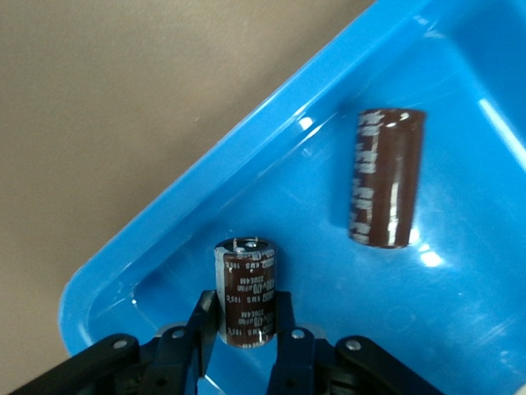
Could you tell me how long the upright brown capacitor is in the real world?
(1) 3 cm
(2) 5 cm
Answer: 2
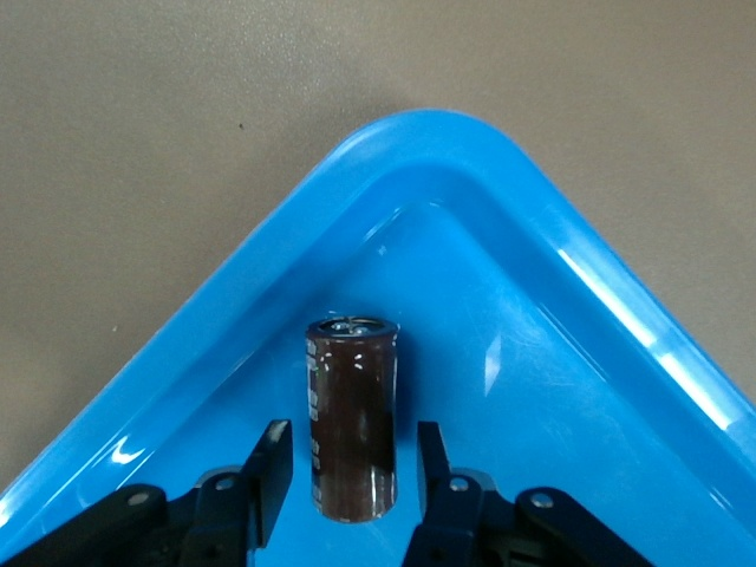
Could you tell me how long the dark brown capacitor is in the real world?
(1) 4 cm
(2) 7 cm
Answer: 2
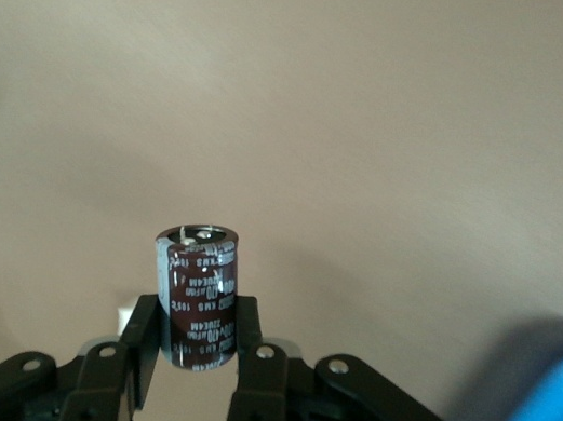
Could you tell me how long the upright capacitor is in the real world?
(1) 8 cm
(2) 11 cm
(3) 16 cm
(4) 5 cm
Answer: 4
